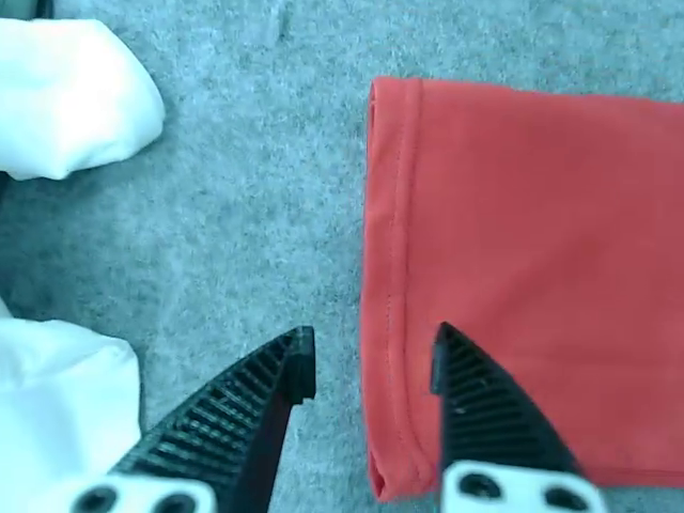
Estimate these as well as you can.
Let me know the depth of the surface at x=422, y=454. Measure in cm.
16.4cm
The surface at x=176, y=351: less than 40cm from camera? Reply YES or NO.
YES
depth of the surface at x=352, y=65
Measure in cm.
19.1cm
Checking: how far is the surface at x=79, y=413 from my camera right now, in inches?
6.9in
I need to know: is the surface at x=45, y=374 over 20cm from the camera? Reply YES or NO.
NO
